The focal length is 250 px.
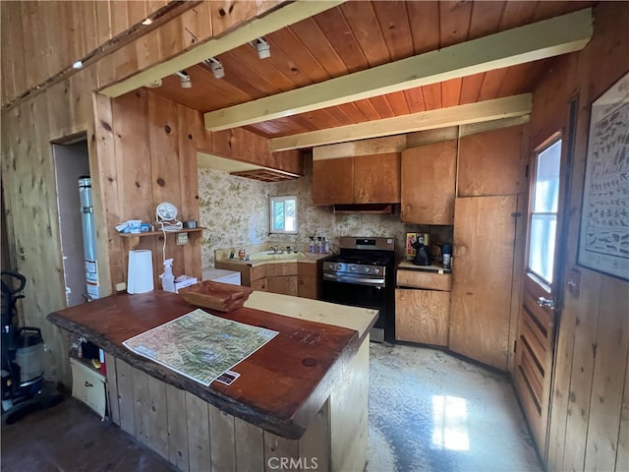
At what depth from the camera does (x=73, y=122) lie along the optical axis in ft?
5.21

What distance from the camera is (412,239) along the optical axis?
9.97 ft

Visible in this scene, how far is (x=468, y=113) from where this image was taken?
210 centimetres

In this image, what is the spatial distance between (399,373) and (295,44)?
2617mm

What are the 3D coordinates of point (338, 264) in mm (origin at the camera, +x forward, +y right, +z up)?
(3055, 292, -340)

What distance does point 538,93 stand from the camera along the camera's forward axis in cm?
180

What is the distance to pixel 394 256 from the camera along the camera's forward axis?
3.32 metres

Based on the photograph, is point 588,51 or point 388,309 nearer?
point 588,51

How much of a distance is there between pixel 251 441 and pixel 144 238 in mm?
1415

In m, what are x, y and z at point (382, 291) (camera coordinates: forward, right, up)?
(2.83, 0.77, -0.62)

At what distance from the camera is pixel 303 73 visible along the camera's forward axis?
5.19 feet

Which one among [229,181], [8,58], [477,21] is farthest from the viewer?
[229,181]

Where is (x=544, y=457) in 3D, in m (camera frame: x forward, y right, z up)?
(1.43, 1.31, -1.26)

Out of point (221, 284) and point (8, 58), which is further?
point (8, 58)

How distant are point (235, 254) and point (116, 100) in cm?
230

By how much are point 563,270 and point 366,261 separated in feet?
6.06

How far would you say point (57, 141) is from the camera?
5.71ft

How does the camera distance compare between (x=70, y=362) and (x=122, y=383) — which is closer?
(x=122, y=383)

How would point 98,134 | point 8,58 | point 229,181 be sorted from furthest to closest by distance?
point 229,181
point 8,58
point 98,134

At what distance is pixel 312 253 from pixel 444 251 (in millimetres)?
1809

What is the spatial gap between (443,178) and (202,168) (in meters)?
2.73

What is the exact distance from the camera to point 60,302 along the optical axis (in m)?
1.91

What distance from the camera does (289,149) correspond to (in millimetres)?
3121
